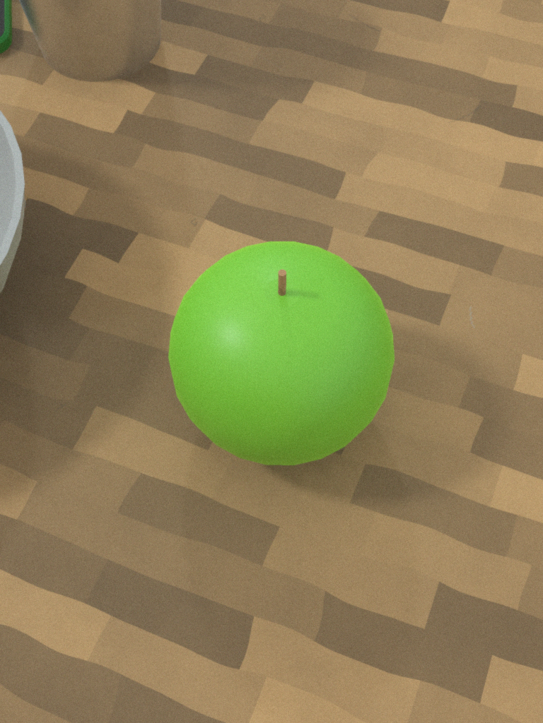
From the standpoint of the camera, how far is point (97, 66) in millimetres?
411

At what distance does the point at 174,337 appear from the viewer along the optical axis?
282 mm

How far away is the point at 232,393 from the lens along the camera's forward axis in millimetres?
263

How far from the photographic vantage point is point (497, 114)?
0.408 metres

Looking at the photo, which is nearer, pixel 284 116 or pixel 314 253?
pixel 314 253

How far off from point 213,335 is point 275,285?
2.5 centimetres

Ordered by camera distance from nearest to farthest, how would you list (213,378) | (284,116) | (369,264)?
(213,378), (369,264), (284,116)

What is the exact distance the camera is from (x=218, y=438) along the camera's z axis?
280mm

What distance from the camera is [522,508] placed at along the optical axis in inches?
11.96

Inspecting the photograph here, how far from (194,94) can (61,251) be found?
11.0 centimetres

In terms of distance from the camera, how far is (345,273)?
278 mm

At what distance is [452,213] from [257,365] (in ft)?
0.518

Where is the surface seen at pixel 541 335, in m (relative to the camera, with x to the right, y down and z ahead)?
(0.108, -0.011, 0.342)

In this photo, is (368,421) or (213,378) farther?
(368,421)

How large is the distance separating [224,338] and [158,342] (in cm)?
8.3

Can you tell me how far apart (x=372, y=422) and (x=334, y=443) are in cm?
4.7

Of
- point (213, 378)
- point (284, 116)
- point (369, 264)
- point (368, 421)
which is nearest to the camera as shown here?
point (213, 378)

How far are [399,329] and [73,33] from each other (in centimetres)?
20.4

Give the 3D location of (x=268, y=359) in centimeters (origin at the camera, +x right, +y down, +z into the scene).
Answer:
(-0.1, -0.1, 25.9)

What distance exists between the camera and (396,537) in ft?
0.979

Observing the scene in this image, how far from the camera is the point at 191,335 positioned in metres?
0.272

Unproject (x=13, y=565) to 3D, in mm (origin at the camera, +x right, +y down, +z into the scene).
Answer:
(-89, 70, 294)
